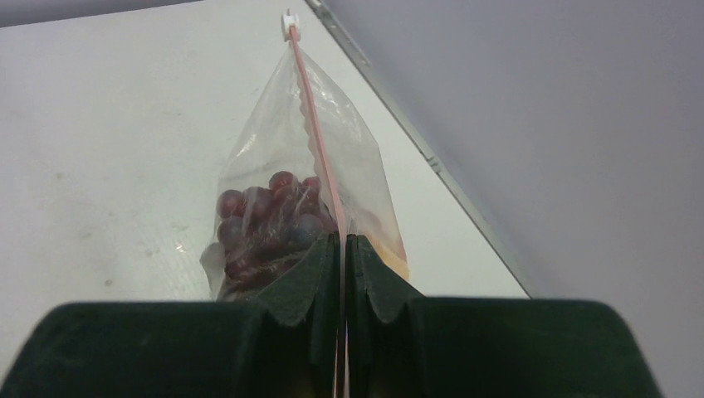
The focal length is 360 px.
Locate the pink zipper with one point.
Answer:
(313,112)

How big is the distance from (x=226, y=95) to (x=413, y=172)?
0.31 meters

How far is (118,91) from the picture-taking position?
0.47m

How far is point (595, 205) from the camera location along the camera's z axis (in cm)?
45.6

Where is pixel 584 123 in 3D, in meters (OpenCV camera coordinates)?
(0.282, -0.090, 0.428)

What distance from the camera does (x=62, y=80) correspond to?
446 mm

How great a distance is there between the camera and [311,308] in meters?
0.08

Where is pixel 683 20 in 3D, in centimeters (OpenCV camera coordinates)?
(30.7, -16.4, 32.8)

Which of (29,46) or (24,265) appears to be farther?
(29,46)

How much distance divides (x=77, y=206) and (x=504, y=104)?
54.3 centimetres

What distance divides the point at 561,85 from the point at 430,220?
0.24 meters

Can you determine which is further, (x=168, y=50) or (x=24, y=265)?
(x=168, y=50)

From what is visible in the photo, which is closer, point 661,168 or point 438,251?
point 661,168

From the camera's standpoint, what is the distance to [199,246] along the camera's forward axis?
415 millimetres

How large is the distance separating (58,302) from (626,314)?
67.3 cm

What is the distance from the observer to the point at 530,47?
0.44 m

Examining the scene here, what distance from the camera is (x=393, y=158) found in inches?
22.69

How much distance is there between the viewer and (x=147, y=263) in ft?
1.28
